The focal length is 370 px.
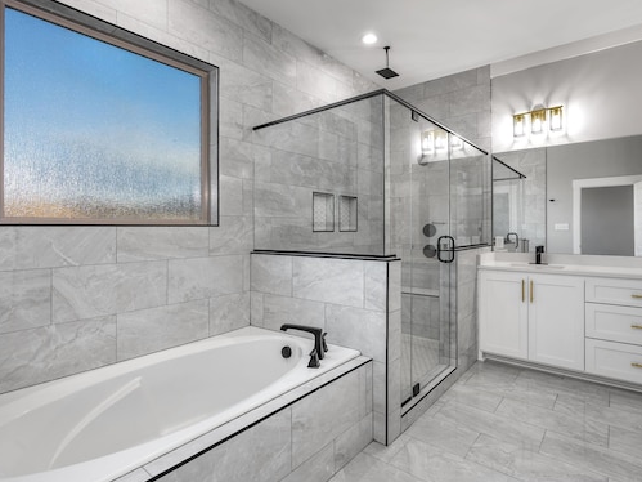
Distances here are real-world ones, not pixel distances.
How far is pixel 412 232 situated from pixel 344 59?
208 cm

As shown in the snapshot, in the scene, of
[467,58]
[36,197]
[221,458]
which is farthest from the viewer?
[467,58]

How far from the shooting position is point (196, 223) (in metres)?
2.41

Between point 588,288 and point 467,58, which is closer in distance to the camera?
point 588,288

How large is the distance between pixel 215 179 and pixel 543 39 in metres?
2.98

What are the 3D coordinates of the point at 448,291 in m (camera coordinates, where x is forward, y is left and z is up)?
(2.90, -1.00, -0.40)

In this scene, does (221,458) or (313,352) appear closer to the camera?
(221,458)

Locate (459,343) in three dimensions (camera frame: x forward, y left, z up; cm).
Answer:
(301, -113, -83)

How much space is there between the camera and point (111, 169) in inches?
80.2

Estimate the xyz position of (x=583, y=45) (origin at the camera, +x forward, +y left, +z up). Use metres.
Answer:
(3.14, -2.28, 1.70)

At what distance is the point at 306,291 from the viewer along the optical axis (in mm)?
2335

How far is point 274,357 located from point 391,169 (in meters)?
1.33

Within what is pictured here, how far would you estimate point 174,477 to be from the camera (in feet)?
3.66

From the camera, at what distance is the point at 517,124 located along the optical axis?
3549 mm

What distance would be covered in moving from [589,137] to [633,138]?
30 centimetres

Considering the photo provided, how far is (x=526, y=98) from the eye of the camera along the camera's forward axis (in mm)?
3499

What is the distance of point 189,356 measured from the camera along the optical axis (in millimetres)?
2076

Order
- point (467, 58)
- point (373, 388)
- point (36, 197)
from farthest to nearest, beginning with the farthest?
1. point (467, 58)
2. point (373, 388)
3. point (36, 197)

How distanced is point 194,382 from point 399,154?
1779 millimetres

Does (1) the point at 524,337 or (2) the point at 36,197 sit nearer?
(2) the point at 36,197

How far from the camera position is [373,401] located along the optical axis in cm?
209

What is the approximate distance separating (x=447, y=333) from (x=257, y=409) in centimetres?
193

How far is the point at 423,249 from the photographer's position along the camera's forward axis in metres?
2.56
